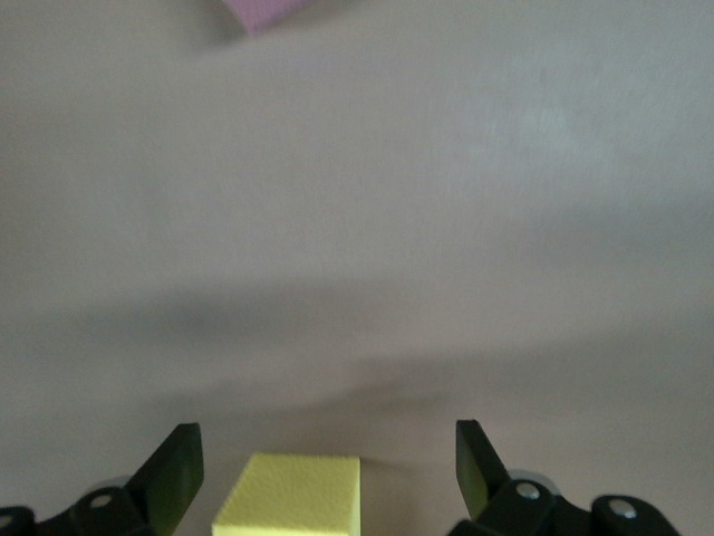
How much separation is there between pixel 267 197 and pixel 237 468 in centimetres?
15.5

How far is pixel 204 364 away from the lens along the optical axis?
241 millimetres

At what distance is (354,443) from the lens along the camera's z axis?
23.8cm

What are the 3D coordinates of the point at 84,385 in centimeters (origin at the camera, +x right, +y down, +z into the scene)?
(-16.1, 6.8, 25.0)

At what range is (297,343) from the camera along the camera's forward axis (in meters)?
0.235

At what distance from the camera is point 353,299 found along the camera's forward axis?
0.754ft

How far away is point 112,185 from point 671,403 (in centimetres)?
31.9

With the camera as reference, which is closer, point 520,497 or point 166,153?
point 520,497

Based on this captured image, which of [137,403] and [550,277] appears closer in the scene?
[550,277]

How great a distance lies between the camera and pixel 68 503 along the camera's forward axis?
259 mm

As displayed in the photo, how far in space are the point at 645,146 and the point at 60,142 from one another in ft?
1.001

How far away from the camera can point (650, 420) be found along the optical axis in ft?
0.732

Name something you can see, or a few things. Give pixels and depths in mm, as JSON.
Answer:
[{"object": "yellow cube", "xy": [290, 495], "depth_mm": 199}]

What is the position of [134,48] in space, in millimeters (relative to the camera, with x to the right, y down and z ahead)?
(-119, -117, 226)

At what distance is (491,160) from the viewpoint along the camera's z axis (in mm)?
216

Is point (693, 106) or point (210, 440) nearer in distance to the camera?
point (693, 106)

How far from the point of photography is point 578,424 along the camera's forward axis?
0.744 feet

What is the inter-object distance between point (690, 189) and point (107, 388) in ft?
1.078
